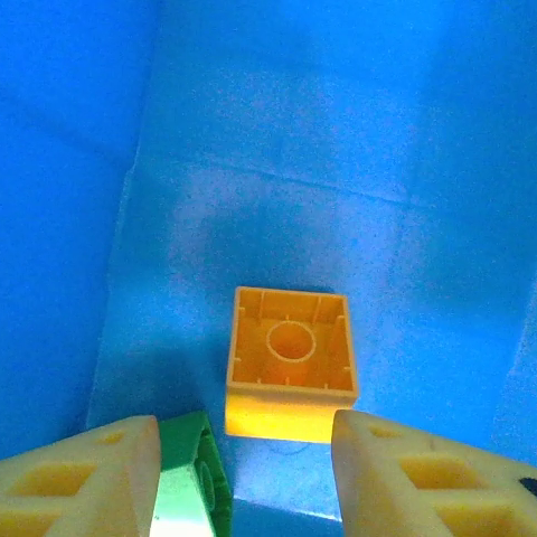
Q1. Sweeping your eyes right to left across the picture, which one do you see second, the green brick at 194,476 or the upturned orange brick at 289,364?
a. the green brick
b. the upturned orange brick
A1. a. the green brick

Q2. If the picture were reflected across its vertical centre line, is the upturned orange brick at 289,364 then to the right or left of the green brick at 194,476?
a. right
b. left
A2. b. left

